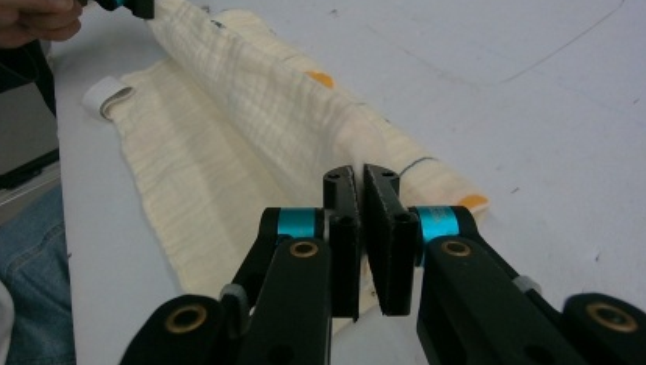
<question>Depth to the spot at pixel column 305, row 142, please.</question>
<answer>174 mm.</answer>
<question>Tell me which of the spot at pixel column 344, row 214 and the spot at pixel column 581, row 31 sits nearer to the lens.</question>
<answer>The spot at pixel column 344, row 214 is nearer the lens.</answer>
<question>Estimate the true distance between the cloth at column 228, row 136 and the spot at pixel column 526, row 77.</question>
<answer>That's roughly 194 mm.</answer>
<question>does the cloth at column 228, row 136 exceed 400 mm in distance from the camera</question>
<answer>No.</answer>
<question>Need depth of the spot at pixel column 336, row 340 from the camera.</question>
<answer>The camera is 142 mm from the spot at pixel column 336, row 340.</answer>
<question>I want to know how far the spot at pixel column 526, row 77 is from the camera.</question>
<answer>About 205 mm.</answer>
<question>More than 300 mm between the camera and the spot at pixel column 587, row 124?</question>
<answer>No.</answer>
